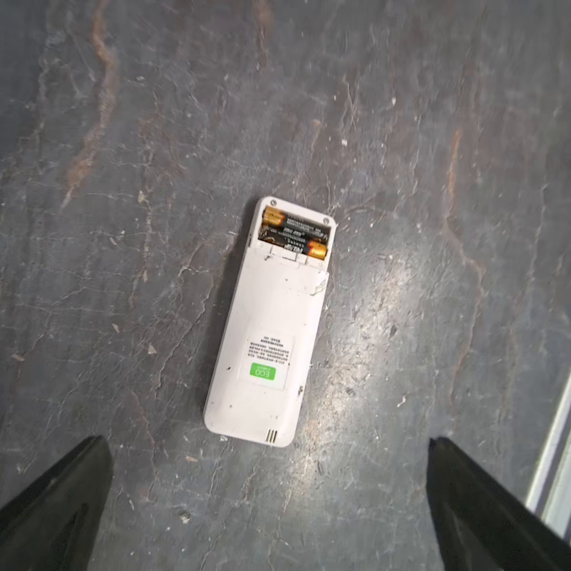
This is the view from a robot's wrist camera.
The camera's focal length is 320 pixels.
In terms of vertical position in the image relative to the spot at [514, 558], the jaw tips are further up.
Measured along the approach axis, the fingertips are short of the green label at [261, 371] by 83 millimetres.
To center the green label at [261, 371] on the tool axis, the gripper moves 1 millimetre to the left and 43 millimetres down.
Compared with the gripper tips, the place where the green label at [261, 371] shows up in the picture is higher.
